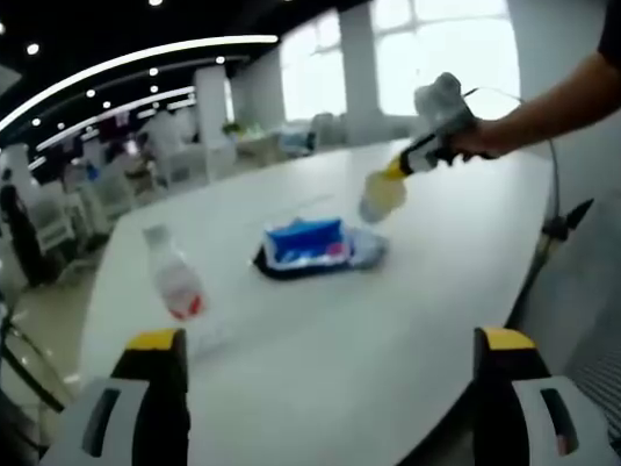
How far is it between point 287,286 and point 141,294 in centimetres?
30.3

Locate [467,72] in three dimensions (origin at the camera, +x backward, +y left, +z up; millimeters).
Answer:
(-1699, -1530, 1602)

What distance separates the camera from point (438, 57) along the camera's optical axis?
186.4 centimetres

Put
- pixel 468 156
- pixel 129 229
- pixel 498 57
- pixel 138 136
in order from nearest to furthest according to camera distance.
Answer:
pixel 468 156, pixel 129 229, pixel 498 57, pixel 138 136

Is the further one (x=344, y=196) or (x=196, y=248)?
(x=344, y=196)

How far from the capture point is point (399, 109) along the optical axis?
8.451ft

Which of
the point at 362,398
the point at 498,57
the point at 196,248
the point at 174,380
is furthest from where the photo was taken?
the point at 498,57

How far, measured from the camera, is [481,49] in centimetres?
143.8

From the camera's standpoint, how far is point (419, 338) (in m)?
0.265

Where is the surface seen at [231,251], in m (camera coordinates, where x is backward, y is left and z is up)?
(-0.513, 0.170, -0.040)

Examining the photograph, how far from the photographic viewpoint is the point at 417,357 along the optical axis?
242mm

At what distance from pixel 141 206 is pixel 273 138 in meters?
2.080

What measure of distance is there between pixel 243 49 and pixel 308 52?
2063 millimetres

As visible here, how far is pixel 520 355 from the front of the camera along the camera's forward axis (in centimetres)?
6.1

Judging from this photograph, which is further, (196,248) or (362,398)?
(196,248)

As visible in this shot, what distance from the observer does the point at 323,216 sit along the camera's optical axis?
2.021 feet

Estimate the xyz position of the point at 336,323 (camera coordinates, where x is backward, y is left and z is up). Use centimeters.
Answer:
(-31.2, -3.3, -12.0)

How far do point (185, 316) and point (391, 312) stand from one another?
0.873 ft

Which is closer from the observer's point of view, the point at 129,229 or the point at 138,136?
the point at 129,229

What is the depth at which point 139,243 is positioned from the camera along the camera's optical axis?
60.1 cm

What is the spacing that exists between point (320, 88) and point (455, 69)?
7.548 feet

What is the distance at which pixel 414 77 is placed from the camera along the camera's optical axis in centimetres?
221.2

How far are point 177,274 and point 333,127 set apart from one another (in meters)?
2.583
